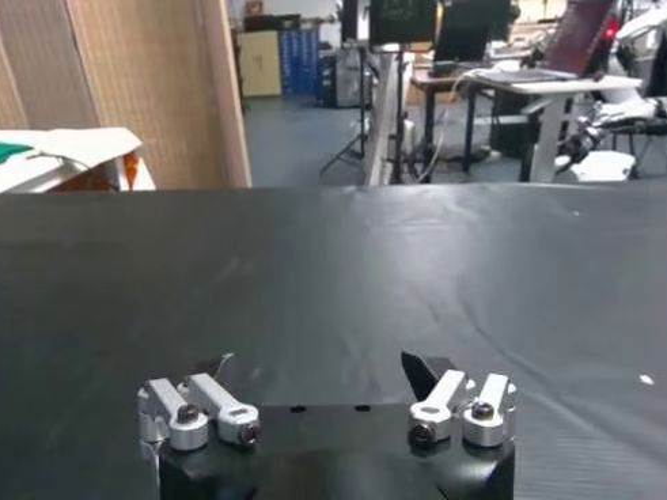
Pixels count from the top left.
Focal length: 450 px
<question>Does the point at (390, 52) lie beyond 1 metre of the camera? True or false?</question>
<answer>true</answer>
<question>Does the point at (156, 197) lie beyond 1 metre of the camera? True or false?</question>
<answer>false</answer>
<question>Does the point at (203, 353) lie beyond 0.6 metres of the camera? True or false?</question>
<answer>false</answer>
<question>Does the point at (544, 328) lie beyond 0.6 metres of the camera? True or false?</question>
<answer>false</answer>
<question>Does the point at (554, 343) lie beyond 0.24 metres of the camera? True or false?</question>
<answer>true</answer>
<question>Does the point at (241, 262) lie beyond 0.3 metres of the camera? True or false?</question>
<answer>true</answer>
